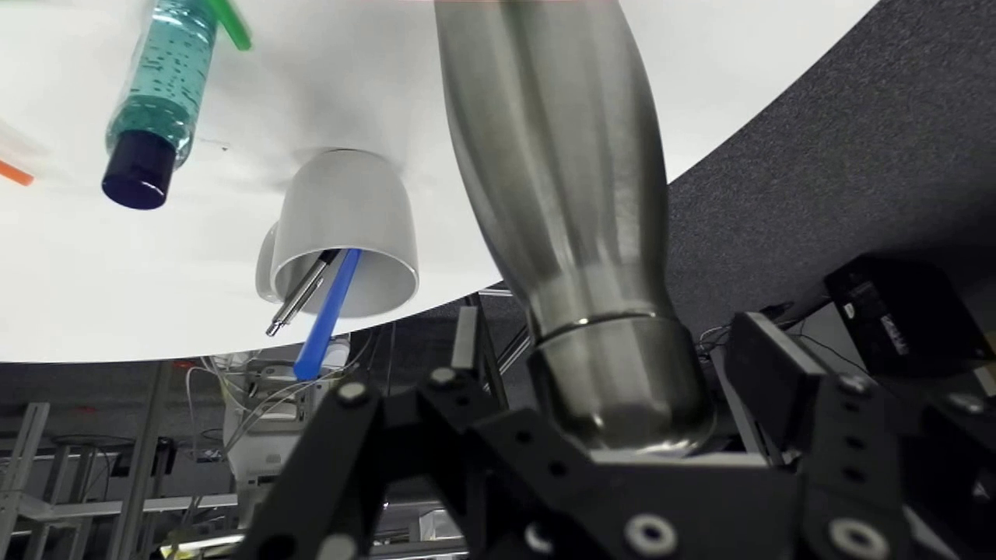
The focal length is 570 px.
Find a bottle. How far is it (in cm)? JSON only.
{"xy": [150, 129], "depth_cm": 25.5}
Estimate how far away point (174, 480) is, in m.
4.153
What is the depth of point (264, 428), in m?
2.579
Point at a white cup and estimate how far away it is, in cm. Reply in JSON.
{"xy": [347, 208], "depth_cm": 36.2}
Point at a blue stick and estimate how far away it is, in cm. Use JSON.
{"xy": [330, 317], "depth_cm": 24.7}
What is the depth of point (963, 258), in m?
2.447
